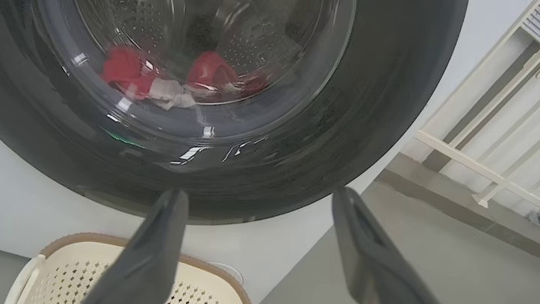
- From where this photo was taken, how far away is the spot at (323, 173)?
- 40.1 centimetres
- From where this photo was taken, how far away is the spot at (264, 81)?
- 44.2 centimetres
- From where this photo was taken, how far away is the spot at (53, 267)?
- 43.8 centimetres
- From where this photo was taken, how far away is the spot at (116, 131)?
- 39.4 centimetres
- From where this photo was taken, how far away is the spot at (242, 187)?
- 40.9 centimetres
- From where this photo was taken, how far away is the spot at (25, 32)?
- 33.1 centimetres
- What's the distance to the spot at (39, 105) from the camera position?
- 35.4 centimetres
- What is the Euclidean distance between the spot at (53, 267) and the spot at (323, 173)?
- 34.7 centimetres
